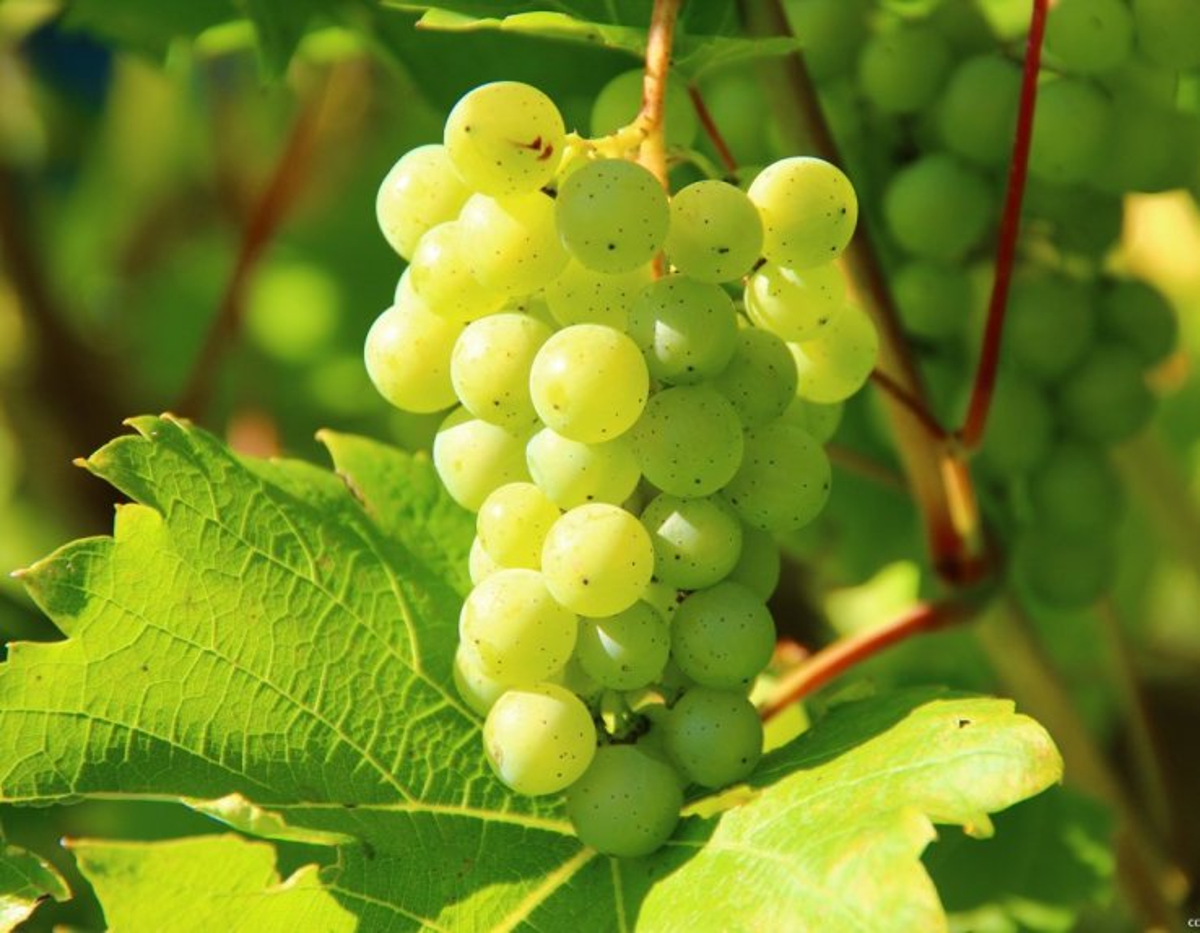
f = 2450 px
Query: the single grape @ <589, 382> further than 8 in from cam
Result: Yes.
Query: Report the depth value at the spot at pixel <433, 200>. (in inches)
Result: 13.3 in.
Query: What's the depth to the green grape @ <504, 138> (inches)?
Result: 12.3 in.
Query: Find the distance between the spot at pixel <571, 348> and the camera. (in inches)
Result: 12.4 in.
Query: the depth at the spot at pixel <847, 116> (inches)?
Result: 16.4 in.
Query: What's the spatial distance between the green grape @ <504, 138> and the single grape @ <589, 382> (inches)?
Result: 1.3 in.
Query: Not the pixel distance, the real one: how far is the spot at pixel <433, 200> from the spot at pixel <1073, 99> (inches)?
Result: 4.4 in.
